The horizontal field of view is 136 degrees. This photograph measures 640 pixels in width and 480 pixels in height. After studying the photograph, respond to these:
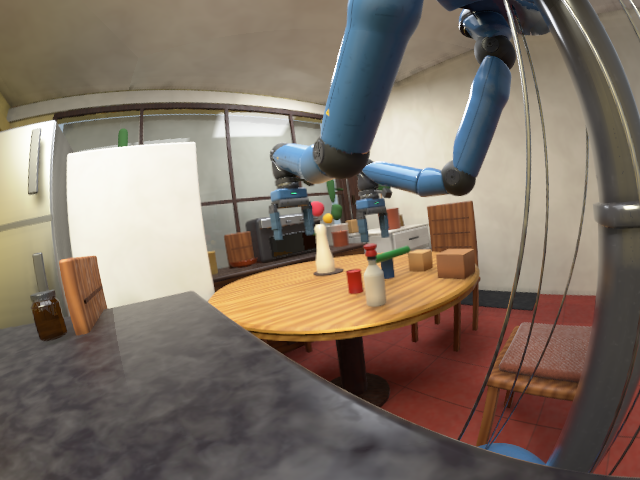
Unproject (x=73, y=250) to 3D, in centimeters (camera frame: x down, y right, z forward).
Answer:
(5.5, -128.0, 98.2)

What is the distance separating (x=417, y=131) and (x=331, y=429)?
3.727m

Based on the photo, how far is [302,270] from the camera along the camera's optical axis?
178.1cm

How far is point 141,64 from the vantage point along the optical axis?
189.5 centimetres

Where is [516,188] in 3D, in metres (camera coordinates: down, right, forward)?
(-0.572, 2.182, 2.396)

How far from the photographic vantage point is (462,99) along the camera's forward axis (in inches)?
105.12

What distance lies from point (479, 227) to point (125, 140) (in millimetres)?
3653

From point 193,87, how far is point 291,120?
4.663ft

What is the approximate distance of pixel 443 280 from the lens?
3.310 ft

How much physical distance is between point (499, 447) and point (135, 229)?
1.891 metres

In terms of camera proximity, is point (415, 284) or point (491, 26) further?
point (415, 284)

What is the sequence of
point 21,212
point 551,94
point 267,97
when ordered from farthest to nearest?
point 267,97 > point 551,94 > point 21,212

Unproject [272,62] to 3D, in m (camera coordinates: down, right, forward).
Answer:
(-2.010, -0.538, 2.557)

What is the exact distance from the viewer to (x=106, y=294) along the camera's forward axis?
1087 millimetres

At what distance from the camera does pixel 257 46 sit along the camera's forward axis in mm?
2198

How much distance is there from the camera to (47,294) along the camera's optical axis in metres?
0.448

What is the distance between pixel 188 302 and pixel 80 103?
116.09 inches

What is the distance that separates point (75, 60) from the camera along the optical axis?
53.04 inches

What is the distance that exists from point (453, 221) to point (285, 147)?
6.163 ft

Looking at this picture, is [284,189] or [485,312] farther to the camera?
[485,312]

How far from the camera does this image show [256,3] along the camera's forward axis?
156.6cm

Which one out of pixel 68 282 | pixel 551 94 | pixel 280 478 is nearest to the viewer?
pixel 280 478

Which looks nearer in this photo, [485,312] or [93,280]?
[93,280]
